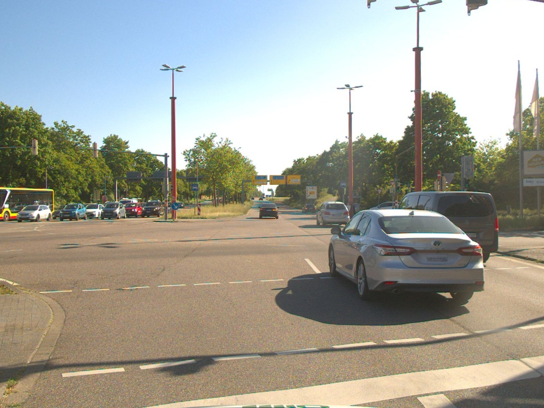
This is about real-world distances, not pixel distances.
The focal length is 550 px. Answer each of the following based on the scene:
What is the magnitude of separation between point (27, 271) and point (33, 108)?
59429mm

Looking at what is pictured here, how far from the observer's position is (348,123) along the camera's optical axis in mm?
55227

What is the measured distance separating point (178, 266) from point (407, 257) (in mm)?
6787

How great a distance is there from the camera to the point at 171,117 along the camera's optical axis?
4756cm

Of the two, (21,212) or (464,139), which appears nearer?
(21,212)

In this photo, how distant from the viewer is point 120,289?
10.1m

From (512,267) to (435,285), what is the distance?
6.98m

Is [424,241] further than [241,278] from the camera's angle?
No

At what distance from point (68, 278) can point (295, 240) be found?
12.3m

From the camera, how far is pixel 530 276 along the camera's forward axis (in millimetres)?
12300

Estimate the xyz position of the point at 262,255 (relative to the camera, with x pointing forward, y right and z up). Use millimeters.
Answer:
(16184, -290, -1443)

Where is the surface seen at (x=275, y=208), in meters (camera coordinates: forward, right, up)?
(51.48, 0.35, -0.37)

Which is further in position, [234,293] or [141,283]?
[141,283]

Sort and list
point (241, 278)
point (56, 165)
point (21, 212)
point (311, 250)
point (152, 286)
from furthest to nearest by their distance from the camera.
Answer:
1. point (56, 165)
2. point (21, 212)
3. point (311, 250)
4. point (241, 278)
5. point (152, 286)

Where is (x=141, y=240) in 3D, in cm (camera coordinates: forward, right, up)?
(2161, -514, -138)

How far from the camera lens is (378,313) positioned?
794 centimetres

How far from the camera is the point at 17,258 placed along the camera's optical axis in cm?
1487

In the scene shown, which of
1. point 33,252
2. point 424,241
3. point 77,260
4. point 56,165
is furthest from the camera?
point 56,165

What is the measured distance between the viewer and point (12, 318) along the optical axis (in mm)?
7298

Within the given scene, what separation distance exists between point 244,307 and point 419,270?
264cm

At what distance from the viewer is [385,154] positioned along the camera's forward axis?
72575mm

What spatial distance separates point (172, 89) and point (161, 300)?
134 ft

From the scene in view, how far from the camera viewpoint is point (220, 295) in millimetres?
9334
